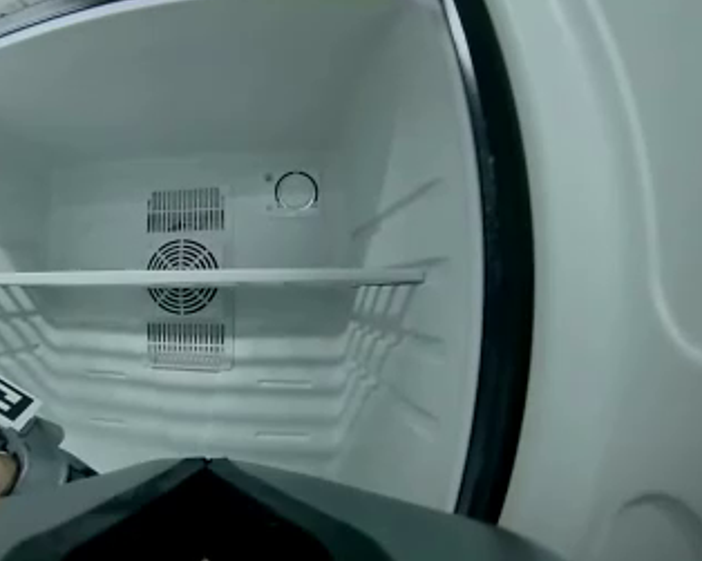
depth of pixel (x=95, y=36)	14 cm
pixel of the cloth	cloth not found
